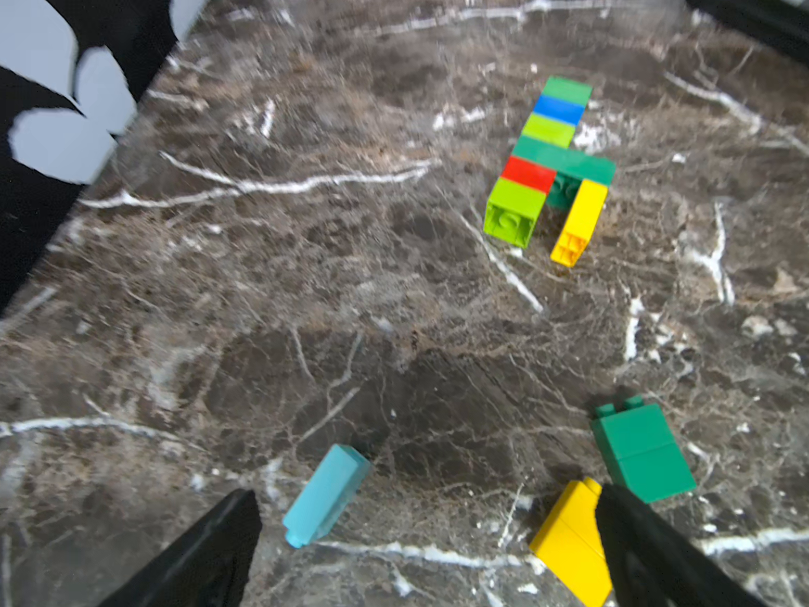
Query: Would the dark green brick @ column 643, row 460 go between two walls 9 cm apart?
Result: yes
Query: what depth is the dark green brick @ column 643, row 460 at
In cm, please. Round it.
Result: 17 cm
